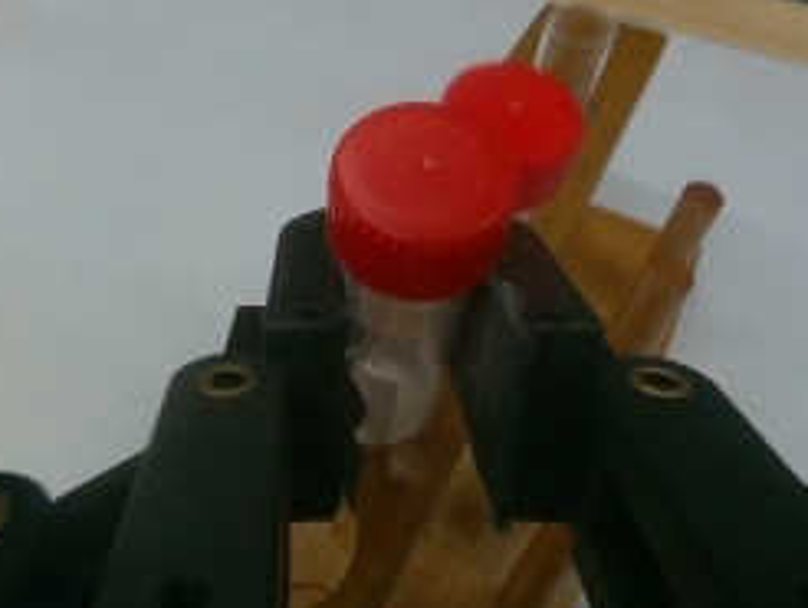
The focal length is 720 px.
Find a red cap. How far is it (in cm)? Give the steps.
Location: (517, 100)
Edge pixels: (487, 68), (561, 176)
Apparent span = sqrt((561 - 487)^2 + (176 - 68)^2) = 131 px
Real span ≈ 1.8 cm
Distance = focal length * real span / apparent span = 720 * 1.8 / 131 = 9.9 cm
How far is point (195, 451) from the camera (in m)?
0.058
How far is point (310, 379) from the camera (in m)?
0.074
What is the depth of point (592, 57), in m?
0.150
